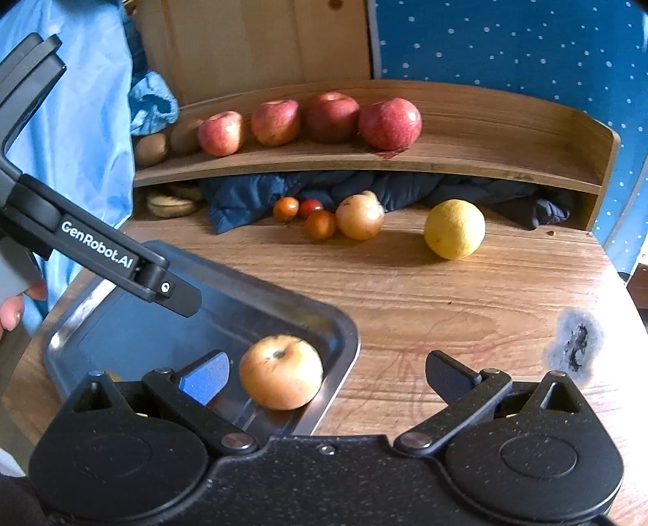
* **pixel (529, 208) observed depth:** 290 mm
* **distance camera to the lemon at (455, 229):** 242 mm
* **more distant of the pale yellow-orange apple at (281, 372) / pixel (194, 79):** pixel (194, 79)
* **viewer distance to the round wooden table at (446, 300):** 239 mm
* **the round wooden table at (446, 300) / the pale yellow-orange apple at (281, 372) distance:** 151 mm
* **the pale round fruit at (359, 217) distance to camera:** 286 mm
